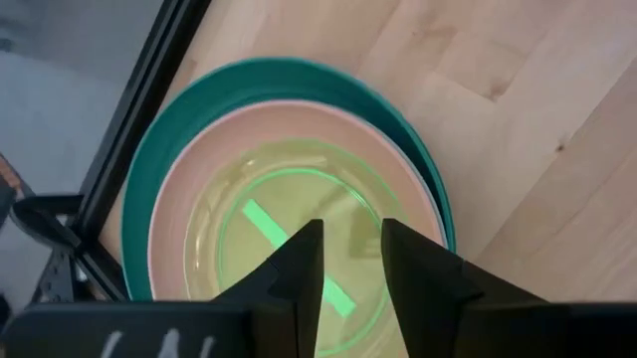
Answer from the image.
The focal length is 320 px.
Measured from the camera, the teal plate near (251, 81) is 23.1 cm away.
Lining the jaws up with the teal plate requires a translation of 6.1 cm left and 4.5 cm up.
